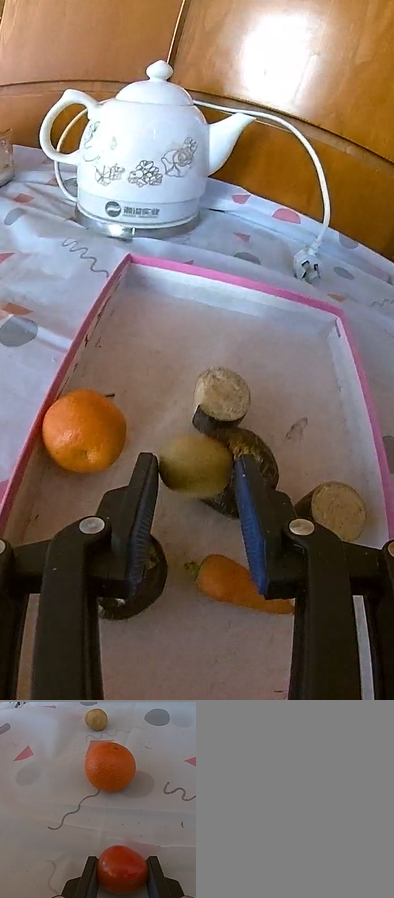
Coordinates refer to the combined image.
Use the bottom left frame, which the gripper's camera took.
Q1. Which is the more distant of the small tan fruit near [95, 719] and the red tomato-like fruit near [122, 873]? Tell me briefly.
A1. It would be the small tan fruit.

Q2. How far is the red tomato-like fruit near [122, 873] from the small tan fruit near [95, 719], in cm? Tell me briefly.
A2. Around 17.0 cm.

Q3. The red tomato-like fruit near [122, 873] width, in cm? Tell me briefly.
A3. Roughly 2.7 cm.

